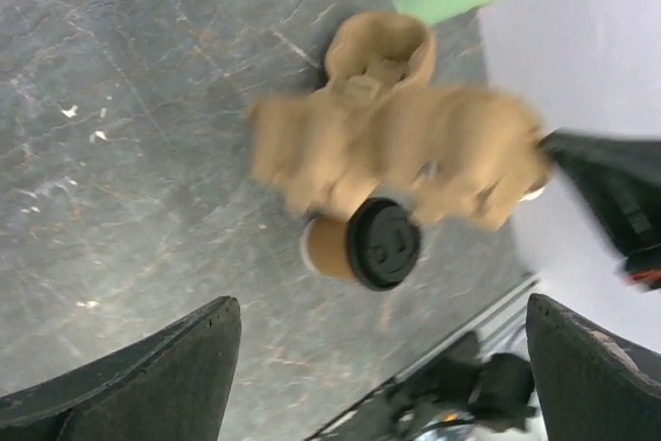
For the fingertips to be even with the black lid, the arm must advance 22 cm.
